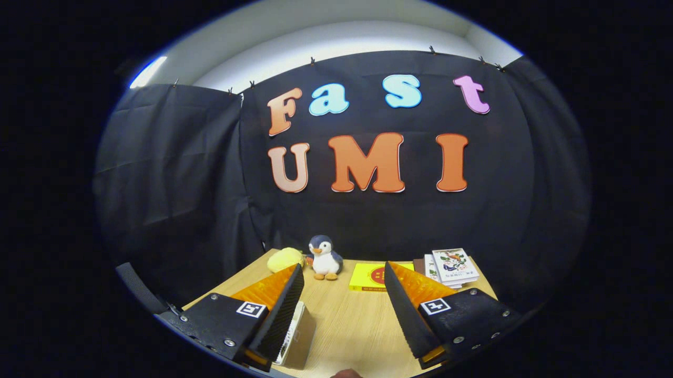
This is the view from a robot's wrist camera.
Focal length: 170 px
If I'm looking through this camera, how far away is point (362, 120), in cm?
Roughly 75.2cm from the viewpoint.
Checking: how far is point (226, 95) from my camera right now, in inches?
It's about 35.1in away.
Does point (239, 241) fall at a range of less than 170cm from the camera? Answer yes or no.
yes
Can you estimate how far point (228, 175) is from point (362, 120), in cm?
It's about 96.1cm.
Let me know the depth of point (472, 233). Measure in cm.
Looks like 66.1cm.
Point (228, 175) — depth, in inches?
I'd say 39.9in.
